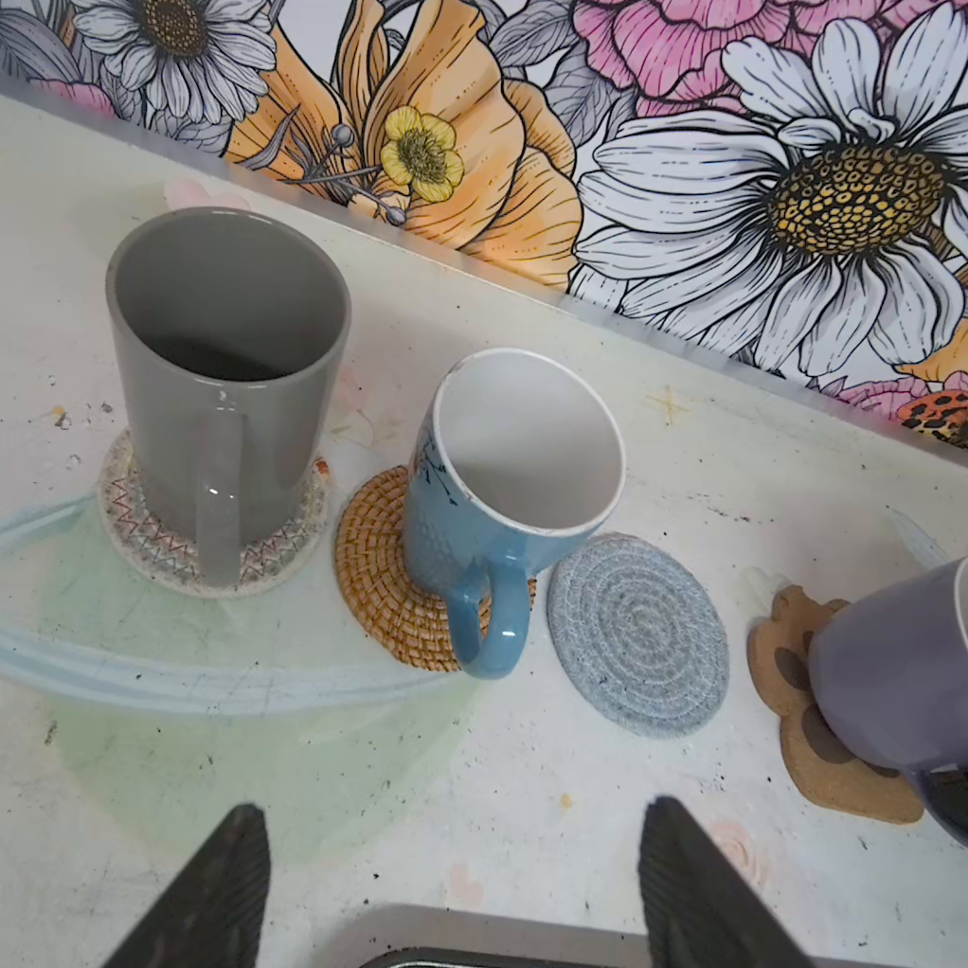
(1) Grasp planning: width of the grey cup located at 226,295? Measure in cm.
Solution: 7.5
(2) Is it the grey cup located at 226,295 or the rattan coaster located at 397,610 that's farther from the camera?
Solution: rattan coaster
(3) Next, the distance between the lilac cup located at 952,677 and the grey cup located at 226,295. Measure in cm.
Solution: 34.3
